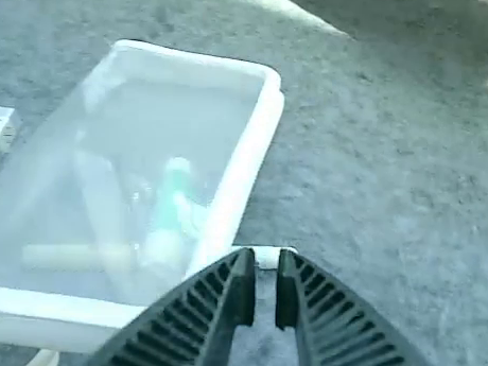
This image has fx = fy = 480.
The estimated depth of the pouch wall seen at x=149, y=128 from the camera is 31.2 cm.
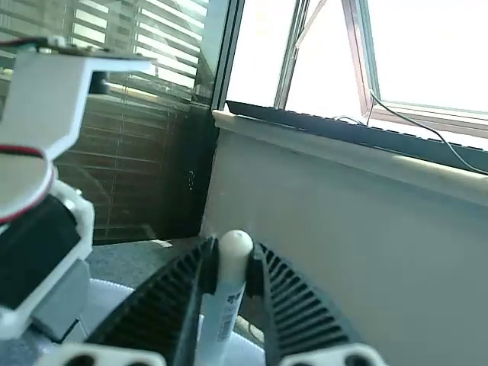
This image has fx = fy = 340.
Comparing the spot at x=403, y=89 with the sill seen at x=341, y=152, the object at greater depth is the spot at x=403, y=89.
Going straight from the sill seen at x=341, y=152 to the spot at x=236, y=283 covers 36.1 cm.
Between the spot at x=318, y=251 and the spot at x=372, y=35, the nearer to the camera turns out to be the spot at x=318, y=251.
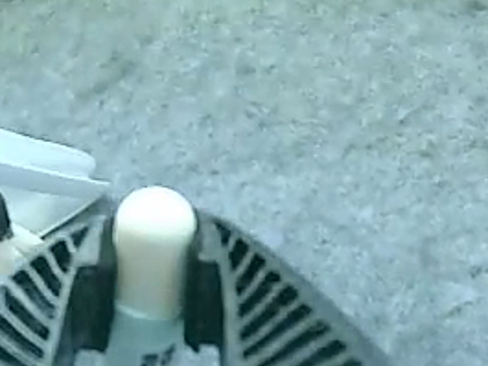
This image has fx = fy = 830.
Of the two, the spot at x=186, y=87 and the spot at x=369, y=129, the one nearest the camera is the spot at x=369, y=129.
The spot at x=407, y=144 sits 31.0 cm from the camera.
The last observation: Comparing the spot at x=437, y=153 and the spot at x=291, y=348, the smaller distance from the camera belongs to the spot at x=291, y=348.
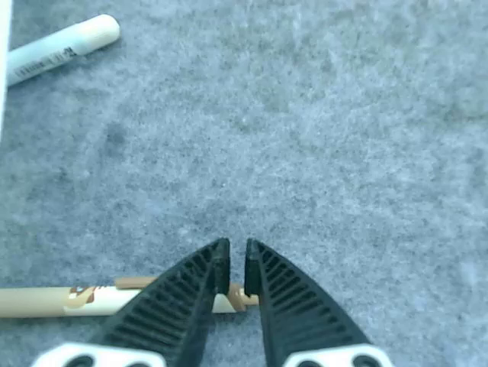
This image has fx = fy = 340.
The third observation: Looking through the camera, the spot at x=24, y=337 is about 10.2 cm away.
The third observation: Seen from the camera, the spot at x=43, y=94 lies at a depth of 42.4 cm.
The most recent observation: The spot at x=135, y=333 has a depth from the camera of 8.1 cm.
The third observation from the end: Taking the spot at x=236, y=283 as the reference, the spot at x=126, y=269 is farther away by 43.3 cm.
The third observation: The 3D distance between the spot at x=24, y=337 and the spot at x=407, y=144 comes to 22.8 cm.
